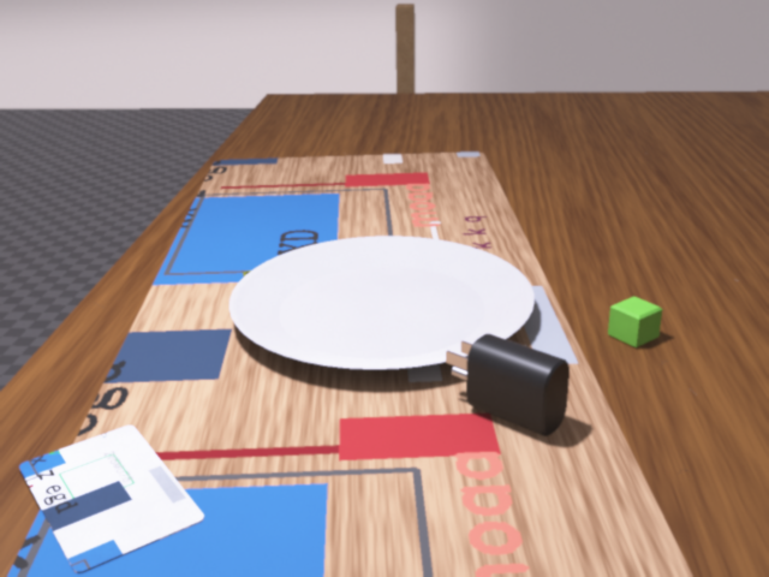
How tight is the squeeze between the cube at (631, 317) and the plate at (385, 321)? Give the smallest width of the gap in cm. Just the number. 4
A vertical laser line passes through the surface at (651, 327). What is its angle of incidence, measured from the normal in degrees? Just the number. 90
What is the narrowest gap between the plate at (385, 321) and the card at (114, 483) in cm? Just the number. 8
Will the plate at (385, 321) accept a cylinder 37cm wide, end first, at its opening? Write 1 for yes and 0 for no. 0
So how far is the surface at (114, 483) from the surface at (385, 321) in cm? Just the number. 19
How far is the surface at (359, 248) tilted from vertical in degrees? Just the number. 68
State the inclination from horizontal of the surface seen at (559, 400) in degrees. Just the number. 90
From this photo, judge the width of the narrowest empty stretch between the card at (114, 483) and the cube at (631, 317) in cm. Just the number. 25
